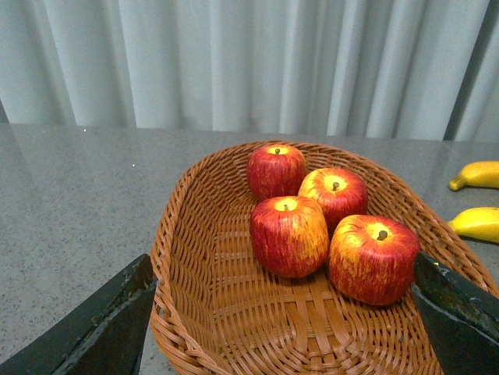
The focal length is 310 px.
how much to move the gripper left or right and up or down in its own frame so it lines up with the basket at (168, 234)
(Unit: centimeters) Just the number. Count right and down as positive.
[-7.2, 8.1]

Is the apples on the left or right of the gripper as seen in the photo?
right

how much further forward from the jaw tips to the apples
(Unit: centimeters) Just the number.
12.0

